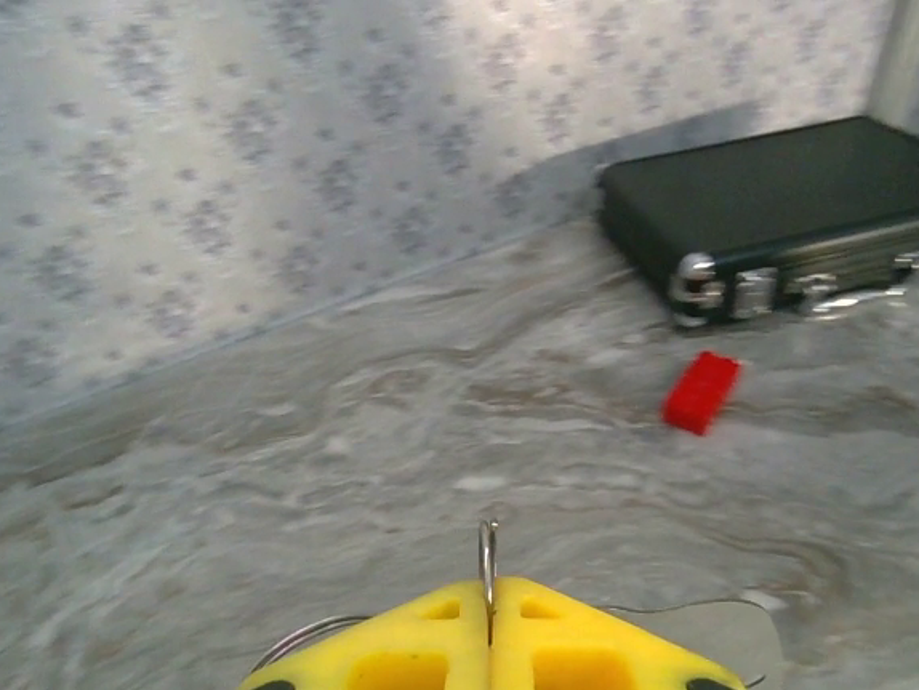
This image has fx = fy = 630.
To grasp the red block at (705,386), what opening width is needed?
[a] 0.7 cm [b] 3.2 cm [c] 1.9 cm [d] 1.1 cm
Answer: b
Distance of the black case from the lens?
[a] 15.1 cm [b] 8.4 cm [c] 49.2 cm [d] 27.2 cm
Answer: c
